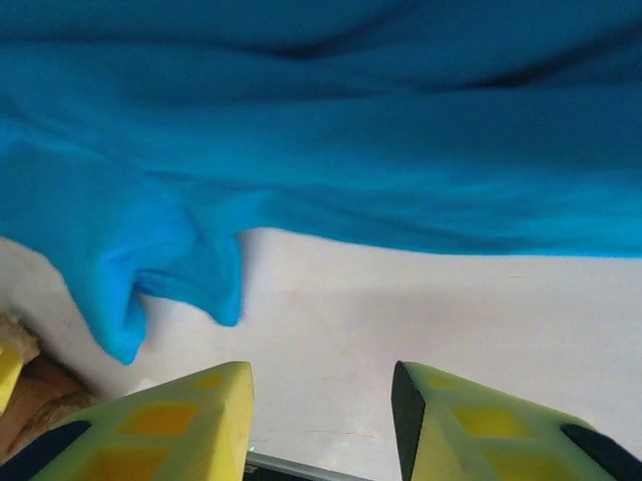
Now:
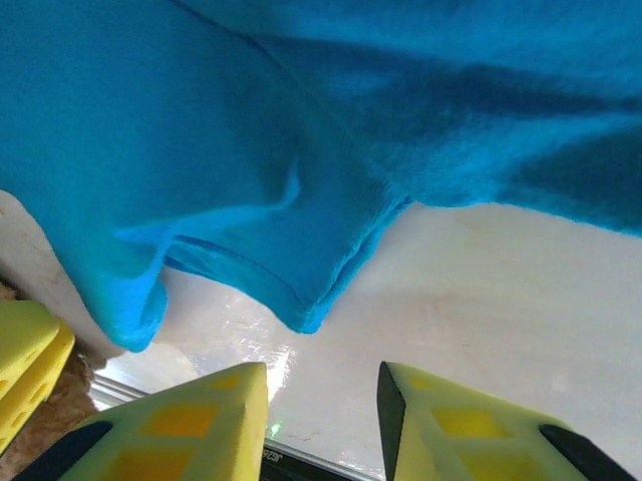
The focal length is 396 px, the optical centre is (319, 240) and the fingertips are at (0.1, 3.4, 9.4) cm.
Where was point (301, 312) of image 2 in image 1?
[222, 310]
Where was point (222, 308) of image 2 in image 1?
[184, 323]
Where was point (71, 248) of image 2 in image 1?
[78, 275]
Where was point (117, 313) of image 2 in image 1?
[106, 315]
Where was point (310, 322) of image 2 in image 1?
[229, 316]
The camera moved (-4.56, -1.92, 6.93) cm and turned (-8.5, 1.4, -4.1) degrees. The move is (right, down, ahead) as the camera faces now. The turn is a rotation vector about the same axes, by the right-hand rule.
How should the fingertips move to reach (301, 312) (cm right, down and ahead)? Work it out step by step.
Match in image 1: (222, 310)
Lens distortion: small
Corrected for the turn = (222, 310) rotated by (8.5, -1.4, 4.1) degrees = (210, 243)
Disparity in x = 210 − 301 = -91 px
Pixels from centre = 210 − 319 = -109 px
Depth = (focal length × move right − pixels from centre × move ahead) / disparity = (396 × (-4.56) − (-109) × 6.93) / (-91) = (-1805.76 − (-755.37)) / (-91) = -1050.39 / (-91) = 11.5 cm
Right of the camera = (x − centre x) × depth / focal length = (301 − 319) × 11.5 / 396 = -0.5 cm
Down from the camera = (y − centre y) × depth / focal length = (312 − 240) × 11.5 / 396 = 2.1 cm
From the fingertips = (right, down, depth) − fingertips = (-0.5, 2.1, 11.5) − (0.1, 3.4, 9.4) = (-0.6, -1.3, 2.1) cm
Between the fingers? no
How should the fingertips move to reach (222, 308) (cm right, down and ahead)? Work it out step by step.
Match in image 1: (184, 323)
Lens distortion: small
Corrected for the turn = (184, 323) rotated by (8.5, -1.4, 4.1) degrees = (172, 254)
Disparity in y = 254 − 308 = -54 px
Pixels from centre = 254 − 240 = 14 px
Depth = (focal length × move down − pixels from centre × move ahead) / disparity = (396 × (-1.92) − 14 × 6.93) / (-54) = (-760.32 − 97.02) / (-54) = -857.34 / (-54) = 15.9 cm
Right of the camera = (x − centre x) × depth / focal length = (222 − 319) × 15.9 / 396 = -3.9 cm
Down from the camera = (y − centre y) × depth / focal length = (308 − 240) × 15.9 / 396 = 2.7 cm
From the fingertips = (right, down, depth) − fingertips = (-3.9, 2.7, 15.9) − (0.1, 3.4, 9.4) = (-4.0, -0.7, 6.5) cm
Between the fingers? no
